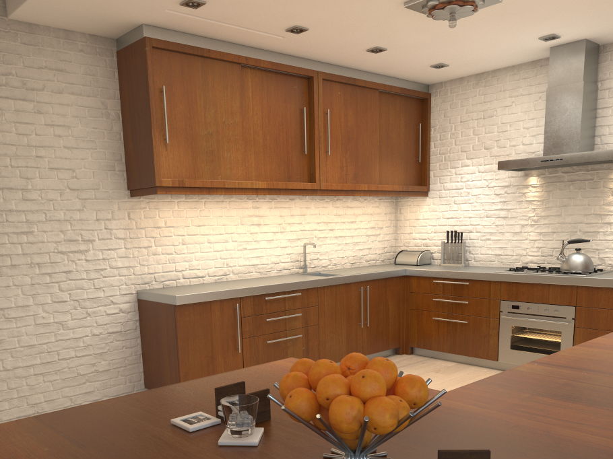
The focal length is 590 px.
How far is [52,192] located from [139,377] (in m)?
1.59

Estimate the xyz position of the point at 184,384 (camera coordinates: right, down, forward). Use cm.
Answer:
(-39, 49, 182)

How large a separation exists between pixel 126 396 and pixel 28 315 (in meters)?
2.87

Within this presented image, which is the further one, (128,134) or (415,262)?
(415,262)

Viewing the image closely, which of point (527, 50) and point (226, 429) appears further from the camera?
point (527, 50)

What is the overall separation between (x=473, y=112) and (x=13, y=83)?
13.9 ft

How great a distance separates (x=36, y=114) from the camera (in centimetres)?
429

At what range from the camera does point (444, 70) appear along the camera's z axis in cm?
607

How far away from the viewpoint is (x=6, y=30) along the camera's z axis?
13.8 ft

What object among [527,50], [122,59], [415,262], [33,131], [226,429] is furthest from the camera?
[415,262]

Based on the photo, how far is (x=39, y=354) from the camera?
13.8 feet

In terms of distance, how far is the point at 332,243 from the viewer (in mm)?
6289

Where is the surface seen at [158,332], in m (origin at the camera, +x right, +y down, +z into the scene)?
(-1.16, 0.79, 4.52)

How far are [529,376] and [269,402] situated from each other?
0.88 metres

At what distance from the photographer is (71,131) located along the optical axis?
4452mm

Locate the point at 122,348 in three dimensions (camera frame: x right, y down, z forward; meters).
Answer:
(-1.49, 0.95, 4.64)

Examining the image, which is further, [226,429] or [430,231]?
[430,231]

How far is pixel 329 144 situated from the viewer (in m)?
5.61

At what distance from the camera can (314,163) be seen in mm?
5500

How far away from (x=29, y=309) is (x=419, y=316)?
3689mm

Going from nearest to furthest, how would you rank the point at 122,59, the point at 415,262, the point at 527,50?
1. the point at 122,59
2. the point at 527,50
3. the point at 415,262

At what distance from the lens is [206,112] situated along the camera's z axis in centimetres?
475

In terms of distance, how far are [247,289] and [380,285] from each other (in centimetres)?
169
